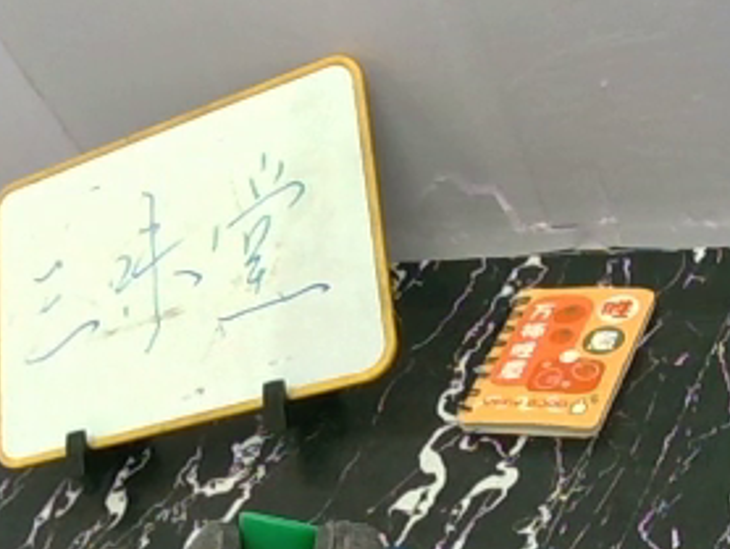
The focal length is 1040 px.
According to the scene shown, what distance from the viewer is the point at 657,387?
0.51 metres

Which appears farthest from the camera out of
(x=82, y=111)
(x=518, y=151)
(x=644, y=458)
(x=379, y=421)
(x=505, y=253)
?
(x=82, y=111)

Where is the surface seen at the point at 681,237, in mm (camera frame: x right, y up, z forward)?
(179, 20, 599)

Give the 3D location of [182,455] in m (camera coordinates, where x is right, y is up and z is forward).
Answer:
(-0.116, -0.114, 0.644)

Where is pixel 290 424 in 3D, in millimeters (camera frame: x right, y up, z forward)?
(-46, -91, 620)

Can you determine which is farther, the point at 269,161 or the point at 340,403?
the point at 269,161

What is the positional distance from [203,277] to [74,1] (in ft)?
0.80

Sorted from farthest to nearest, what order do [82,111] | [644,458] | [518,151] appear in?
[82,111] > [518,151] > [644,458]

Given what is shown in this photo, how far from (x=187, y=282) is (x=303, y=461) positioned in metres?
0.15

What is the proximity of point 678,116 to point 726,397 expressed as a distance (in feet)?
0.55

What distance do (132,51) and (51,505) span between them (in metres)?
0.33

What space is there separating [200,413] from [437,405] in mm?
147

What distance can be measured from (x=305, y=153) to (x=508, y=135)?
12.3 cm

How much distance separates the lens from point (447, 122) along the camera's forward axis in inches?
25.86

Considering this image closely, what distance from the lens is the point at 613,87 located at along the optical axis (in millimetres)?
582

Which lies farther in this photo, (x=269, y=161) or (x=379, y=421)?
(x=269, y=161)

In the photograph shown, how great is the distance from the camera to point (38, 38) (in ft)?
2.64

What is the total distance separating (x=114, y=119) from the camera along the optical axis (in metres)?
0.82

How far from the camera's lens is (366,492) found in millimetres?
539

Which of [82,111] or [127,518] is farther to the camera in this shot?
[82,111]

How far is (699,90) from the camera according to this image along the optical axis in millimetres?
556

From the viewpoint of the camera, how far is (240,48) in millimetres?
711

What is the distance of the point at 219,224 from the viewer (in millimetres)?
661
